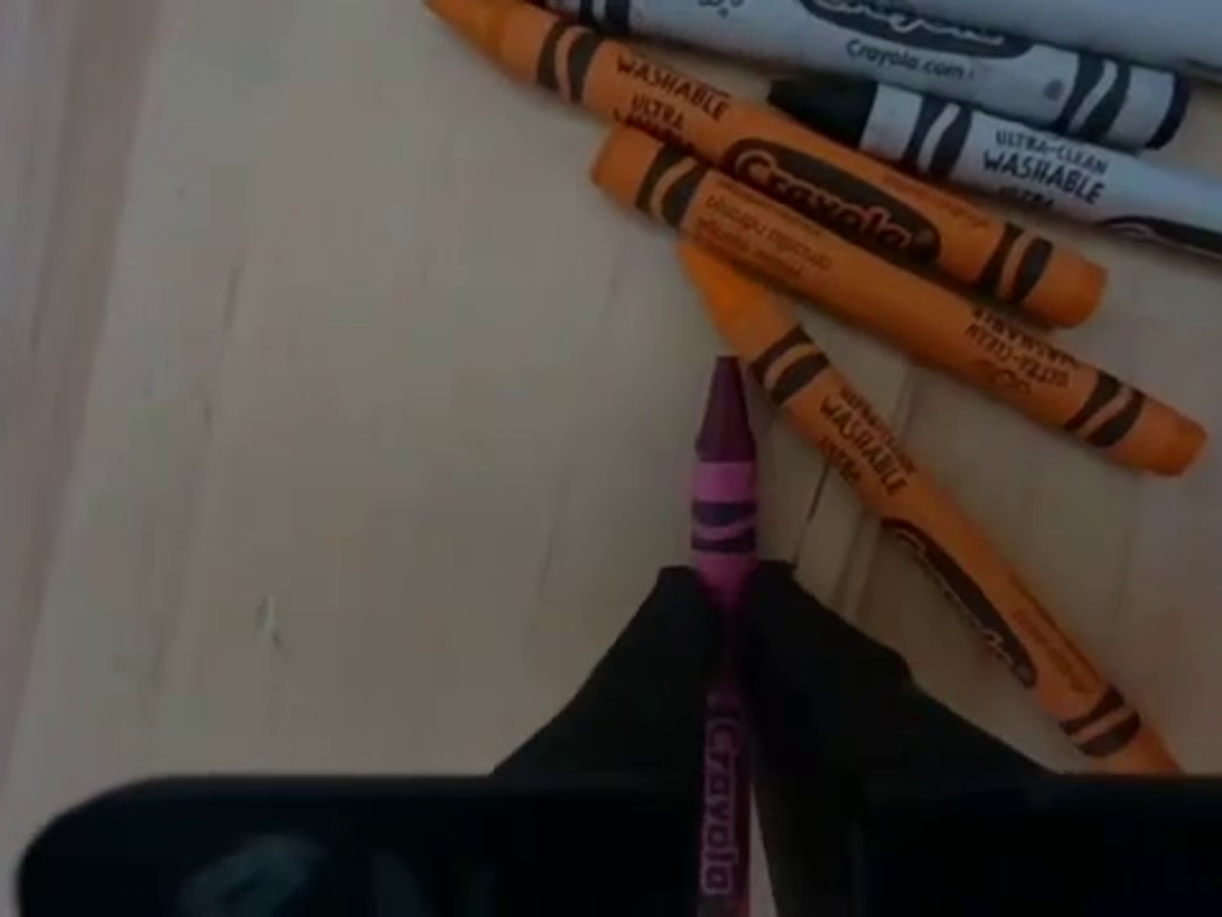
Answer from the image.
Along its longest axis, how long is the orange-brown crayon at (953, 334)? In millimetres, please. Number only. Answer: 83
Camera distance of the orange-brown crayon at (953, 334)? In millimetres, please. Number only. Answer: 101
